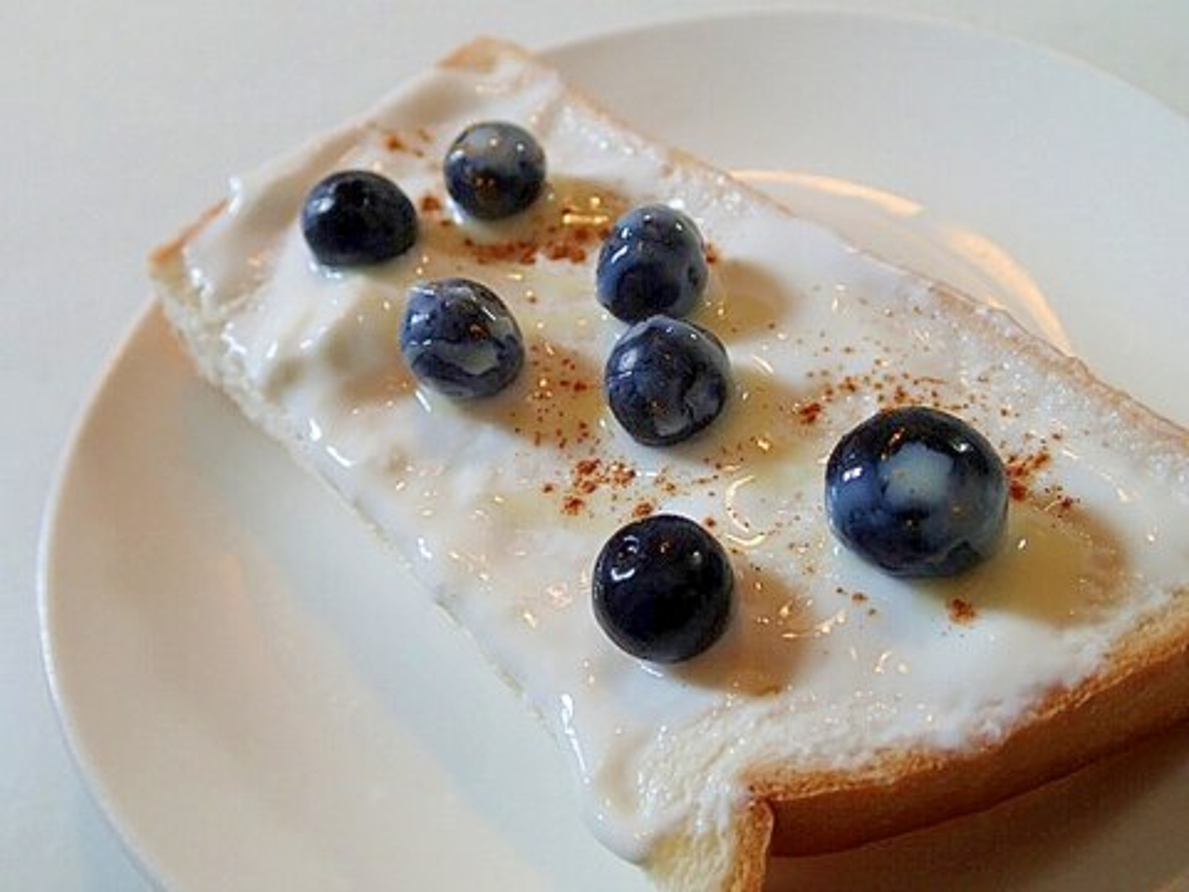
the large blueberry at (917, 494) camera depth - 0.22 m.
